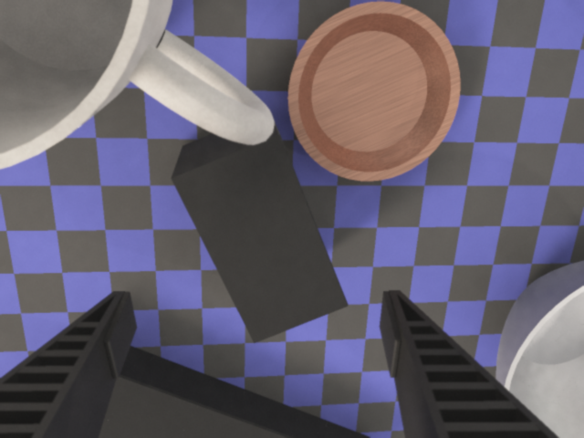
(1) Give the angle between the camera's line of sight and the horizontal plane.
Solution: 68 deg
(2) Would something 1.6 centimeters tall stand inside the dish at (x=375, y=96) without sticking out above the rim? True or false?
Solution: False
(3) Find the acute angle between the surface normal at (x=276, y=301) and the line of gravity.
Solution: 0 deg
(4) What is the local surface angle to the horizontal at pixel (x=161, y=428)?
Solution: 0 deg
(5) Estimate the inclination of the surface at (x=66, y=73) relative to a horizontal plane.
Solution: 80 deg
